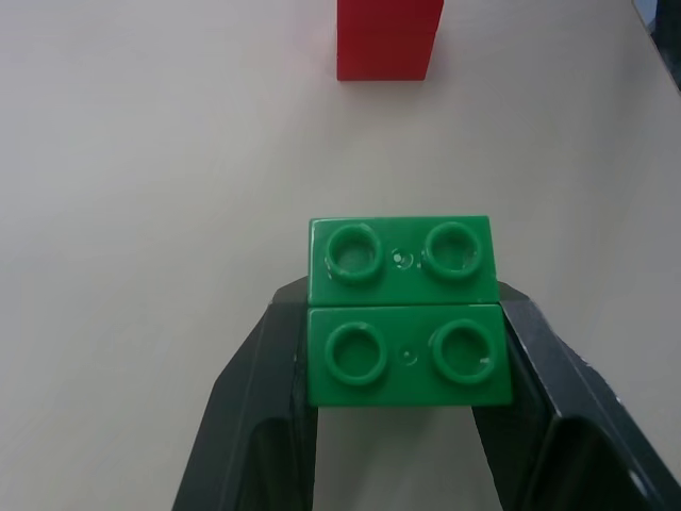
Q1. Give the pixel coordinates of a green cube. If something is missing from the image, reply "n/a".
A1. (403, 310)

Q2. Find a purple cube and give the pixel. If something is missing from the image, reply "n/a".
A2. n/a

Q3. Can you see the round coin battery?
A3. No.

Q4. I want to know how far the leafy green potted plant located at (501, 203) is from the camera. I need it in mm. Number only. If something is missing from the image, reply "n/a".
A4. n/a

